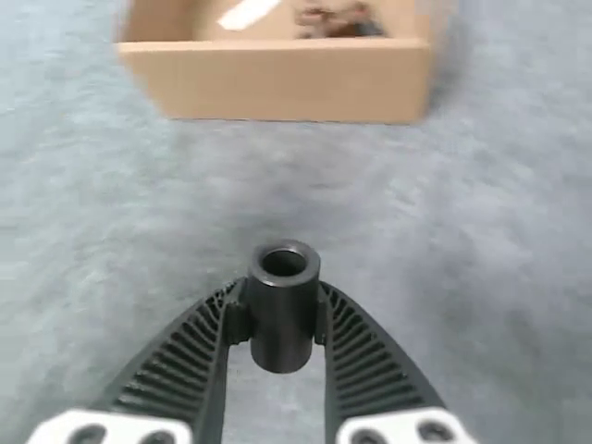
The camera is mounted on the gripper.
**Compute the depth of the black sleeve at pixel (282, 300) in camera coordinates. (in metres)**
0.112m

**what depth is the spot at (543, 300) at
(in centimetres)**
22.3cm

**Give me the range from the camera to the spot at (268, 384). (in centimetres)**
22.7cm

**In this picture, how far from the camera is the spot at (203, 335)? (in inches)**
4.0in

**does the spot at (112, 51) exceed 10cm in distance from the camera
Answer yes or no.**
yes

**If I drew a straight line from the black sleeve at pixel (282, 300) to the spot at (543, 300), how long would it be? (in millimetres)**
175mm

